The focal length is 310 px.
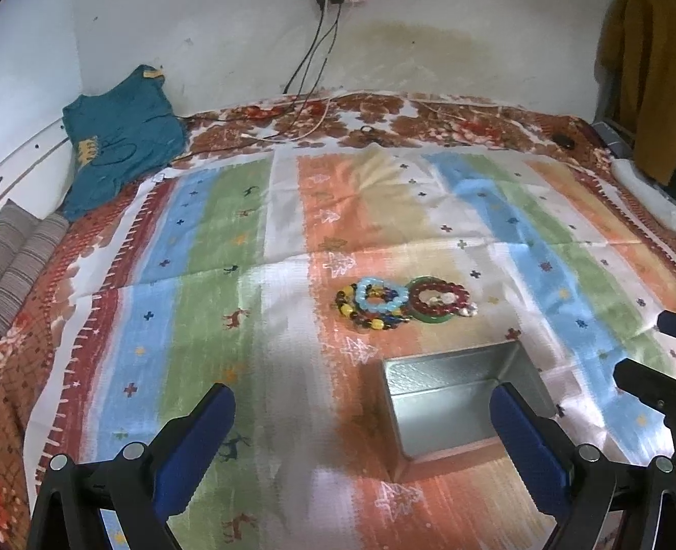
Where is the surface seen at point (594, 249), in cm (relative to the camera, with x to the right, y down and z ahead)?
(51.2, -6.3, 47.7)

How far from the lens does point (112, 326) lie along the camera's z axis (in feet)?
1.169

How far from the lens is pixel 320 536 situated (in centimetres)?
18.5

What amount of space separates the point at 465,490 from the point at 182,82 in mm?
1276

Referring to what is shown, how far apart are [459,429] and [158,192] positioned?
734mm

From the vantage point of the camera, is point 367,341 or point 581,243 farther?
point 581,243

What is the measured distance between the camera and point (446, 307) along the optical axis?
37.4 cm

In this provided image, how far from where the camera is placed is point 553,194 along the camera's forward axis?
0.635 metres

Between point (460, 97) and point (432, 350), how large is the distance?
1.043 metres

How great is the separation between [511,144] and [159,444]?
43.19 inches

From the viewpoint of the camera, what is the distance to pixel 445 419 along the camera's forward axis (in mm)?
268

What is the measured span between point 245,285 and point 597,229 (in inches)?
29.25

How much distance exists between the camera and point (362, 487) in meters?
0.221

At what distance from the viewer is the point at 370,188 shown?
600 millimetres

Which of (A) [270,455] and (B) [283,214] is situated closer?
(A) [270,455]

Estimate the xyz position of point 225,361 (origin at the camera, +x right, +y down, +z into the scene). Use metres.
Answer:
(-0.126, 0.093, 0.321)

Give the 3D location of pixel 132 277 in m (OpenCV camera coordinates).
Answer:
(-0.337, -0.003, 0.433)

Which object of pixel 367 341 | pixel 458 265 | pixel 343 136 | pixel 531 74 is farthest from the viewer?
pixel 531 74

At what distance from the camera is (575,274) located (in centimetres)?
42.2

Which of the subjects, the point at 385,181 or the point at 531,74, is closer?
the point at 385,181

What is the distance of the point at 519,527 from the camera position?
165 mm

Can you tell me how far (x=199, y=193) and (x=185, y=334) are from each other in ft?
1.222

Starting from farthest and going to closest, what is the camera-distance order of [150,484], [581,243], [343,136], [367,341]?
[343,136] → [581,243] → [367,341] → [150,484]
